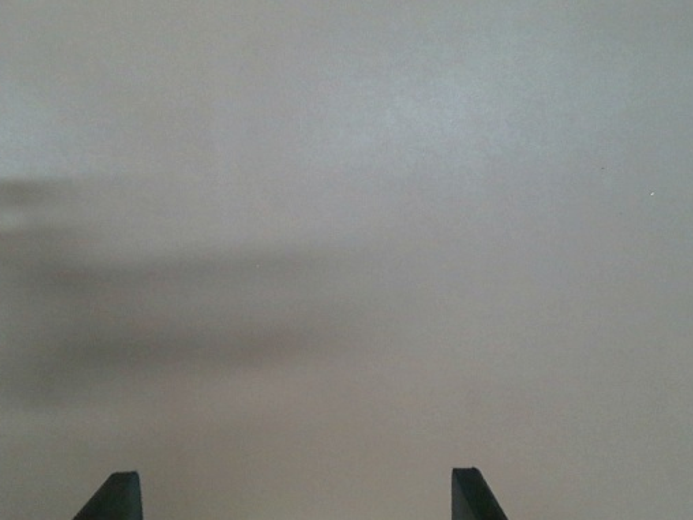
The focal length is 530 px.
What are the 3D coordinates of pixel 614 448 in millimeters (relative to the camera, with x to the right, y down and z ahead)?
(343, 241, 669)

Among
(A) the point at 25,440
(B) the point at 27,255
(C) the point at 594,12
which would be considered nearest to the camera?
(C) the point at 594,12

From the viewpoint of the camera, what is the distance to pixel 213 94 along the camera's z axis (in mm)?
601

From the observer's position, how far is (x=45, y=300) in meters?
0.64

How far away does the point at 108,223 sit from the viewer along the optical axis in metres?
0.63

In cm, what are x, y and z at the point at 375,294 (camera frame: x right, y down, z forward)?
(3.5, 4.2, 63.8)

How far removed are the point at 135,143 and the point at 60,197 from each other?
11.4cm

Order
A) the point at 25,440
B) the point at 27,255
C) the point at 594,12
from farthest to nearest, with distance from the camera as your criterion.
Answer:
the point at 25,440 > the point at 27,255 > the point at 594,12

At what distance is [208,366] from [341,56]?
401 mm

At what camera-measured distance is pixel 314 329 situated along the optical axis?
646 mm

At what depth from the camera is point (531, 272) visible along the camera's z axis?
2.076ft

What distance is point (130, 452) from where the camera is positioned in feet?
2.21

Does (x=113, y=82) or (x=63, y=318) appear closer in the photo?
(x=113, y=82)

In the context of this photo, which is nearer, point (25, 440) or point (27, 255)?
point (27, 255)

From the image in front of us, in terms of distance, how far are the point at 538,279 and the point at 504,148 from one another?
0.16 m

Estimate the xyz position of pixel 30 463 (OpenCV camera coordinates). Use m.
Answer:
(-0.424, 0.273, 0.679)

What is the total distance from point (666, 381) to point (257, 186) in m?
0.56

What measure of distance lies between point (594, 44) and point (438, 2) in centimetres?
17.6

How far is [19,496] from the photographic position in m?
0.69

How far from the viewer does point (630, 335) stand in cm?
64.4

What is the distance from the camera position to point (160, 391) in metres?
0.66

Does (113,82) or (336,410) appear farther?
(336,410)

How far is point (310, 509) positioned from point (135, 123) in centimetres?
53.3
